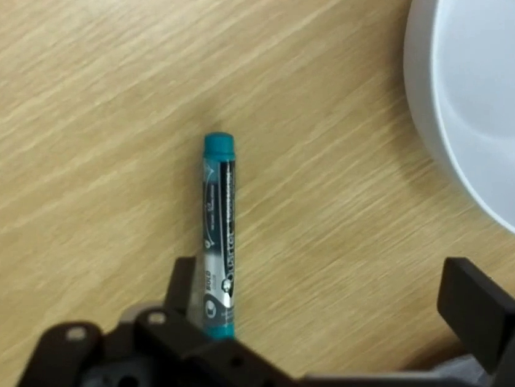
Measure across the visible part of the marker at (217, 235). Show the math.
True size ≈ 1.4 cm
Opposite edges: (203, 235), (233, 235)
Size in the image = 233 - 203 = 30 px
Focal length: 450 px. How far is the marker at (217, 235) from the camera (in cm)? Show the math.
Distance = focal length · true size / size in the image = 450 · 1.4 / 30 = 21.0 cm
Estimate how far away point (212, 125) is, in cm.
21.1
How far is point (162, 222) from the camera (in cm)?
22.4
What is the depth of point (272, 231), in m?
0.233
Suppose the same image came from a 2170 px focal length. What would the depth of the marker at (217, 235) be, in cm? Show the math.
Distance = focal length · true size / size in the image = 2170 · 1.4 / 30 = 101.3 cm
